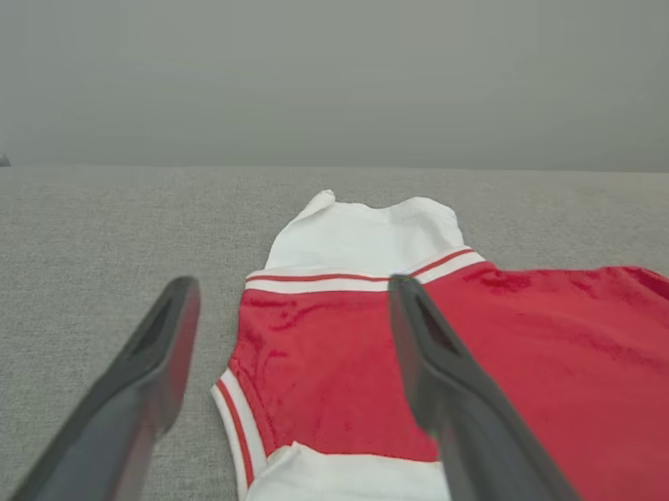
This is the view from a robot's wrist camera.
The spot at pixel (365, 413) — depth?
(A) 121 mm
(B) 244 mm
(B)
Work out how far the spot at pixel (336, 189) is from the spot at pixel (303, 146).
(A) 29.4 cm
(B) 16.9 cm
(A)
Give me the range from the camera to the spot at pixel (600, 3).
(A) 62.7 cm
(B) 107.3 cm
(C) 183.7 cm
(A)
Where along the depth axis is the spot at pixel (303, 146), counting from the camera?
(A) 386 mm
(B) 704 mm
(B)
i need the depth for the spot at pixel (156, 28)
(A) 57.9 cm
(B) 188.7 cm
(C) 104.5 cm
(A)
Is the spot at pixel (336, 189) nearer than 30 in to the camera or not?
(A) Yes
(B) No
(A)
